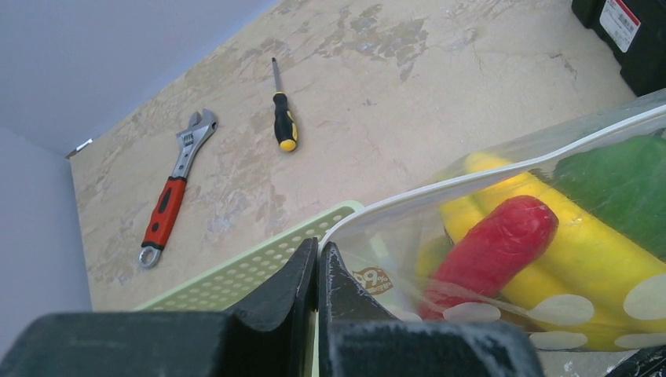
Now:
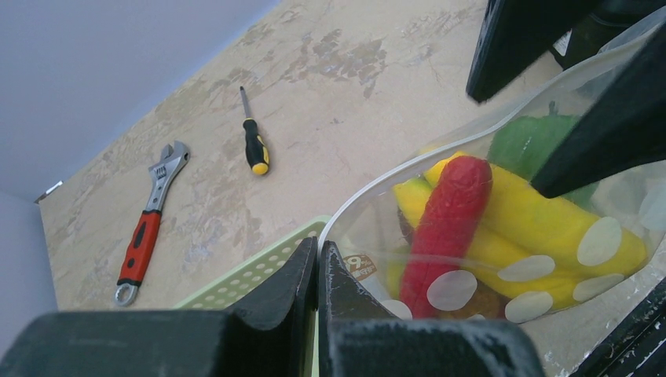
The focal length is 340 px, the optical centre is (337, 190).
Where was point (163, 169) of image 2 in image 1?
[191, 136]
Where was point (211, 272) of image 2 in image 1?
[232, 244]
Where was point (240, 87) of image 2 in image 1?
[272, 58]
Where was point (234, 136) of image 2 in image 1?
[263, 109]
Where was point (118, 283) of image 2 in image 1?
[143, 246]
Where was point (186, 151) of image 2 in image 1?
[214, 120]
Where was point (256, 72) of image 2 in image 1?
[289, 44]
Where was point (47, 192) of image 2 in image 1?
[77, 149]
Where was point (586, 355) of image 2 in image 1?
[609, 370]
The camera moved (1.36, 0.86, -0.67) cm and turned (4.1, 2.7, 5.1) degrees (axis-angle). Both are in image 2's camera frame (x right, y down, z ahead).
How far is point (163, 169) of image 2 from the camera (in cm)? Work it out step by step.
Match in image 1: (191, 136)
Lens distortion: small
Corrected for the turn = (191, 136) rotated by (-4.1, -2.7, -5.1) degrees = (170, 174)
Shift in x = 170 - 163 = 7 px, too small to triangulate
Depth by eye: about 52.8 cm
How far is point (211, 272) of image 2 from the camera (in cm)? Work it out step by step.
Match in image 1: (232, 244)
Lens distortion: small
Corrected for the turn = (232, 244) rotated by (-4.1, -2.7, -5.1) degrees = (219, 281)
Shift in y = 281 - 272 = 9 px, too small to triangulate
Depth by eye: about 42.8 cm
